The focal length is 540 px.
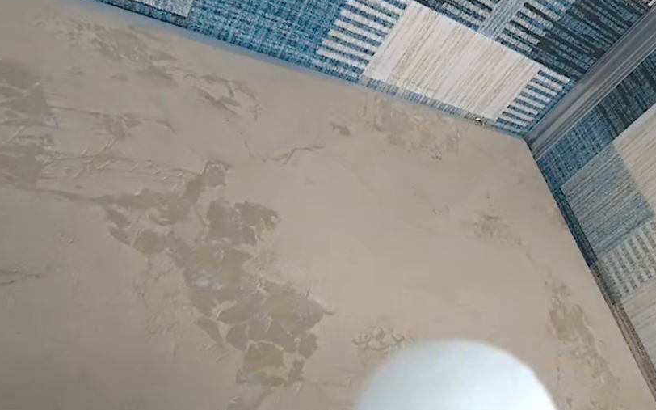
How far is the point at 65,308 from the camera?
0.358 meters

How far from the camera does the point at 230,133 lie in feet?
1.658

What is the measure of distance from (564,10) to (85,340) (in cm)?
63.6

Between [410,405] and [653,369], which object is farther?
[653,369]

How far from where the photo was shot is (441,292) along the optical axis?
1.720ft

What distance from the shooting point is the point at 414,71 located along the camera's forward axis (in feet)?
2.301

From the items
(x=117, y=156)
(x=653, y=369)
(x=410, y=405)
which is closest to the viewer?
(x=410, y=405)

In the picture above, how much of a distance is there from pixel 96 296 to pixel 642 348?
0.674 metres

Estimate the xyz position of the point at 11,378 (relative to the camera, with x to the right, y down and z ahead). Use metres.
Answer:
(-0.157, 0.084, 0.326)

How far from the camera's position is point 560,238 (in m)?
0.707

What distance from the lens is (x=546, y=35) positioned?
702mm

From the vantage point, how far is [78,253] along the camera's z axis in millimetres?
381

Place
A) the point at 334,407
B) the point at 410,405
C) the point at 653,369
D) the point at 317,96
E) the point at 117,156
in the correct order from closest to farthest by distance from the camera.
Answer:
the point at 410,405 < the point at 334,407 < the point at 117,156 < the point at 317,96 < the point at 653,369

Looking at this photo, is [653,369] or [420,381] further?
[653,369]

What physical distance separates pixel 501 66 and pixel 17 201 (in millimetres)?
579

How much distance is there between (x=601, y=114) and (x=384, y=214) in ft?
1.507

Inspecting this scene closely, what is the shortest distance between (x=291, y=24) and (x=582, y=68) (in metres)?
0.449

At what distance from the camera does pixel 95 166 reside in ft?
1.387

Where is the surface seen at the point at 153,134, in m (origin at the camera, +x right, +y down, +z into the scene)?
(-0.127, -0.051, 0.464)

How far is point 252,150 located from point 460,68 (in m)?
0.346

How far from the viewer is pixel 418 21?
0.644 metres

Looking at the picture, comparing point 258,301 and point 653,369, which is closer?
point 258,301

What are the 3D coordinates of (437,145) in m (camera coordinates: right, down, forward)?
(0.141, -0.070, 0.673)
